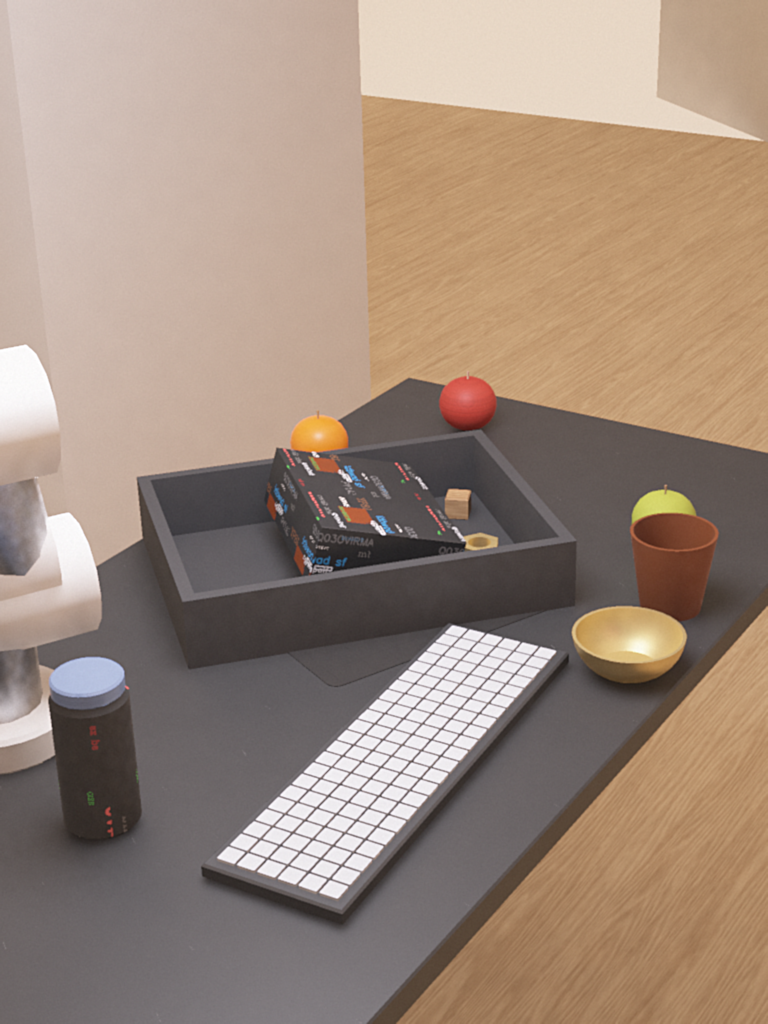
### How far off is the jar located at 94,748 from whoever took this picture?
Roughly 1.38 meters.

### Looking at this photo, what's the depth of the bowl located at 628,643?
Roughly 1.67 meters.

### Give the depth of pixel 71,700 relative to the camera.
Roughly 1.36 meters.

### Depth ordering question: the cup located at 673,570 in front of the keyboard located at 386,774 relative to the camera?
No.

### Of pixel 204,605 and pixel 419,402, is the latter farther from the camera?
Yes.

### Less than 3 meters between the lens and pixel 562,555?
Yes.

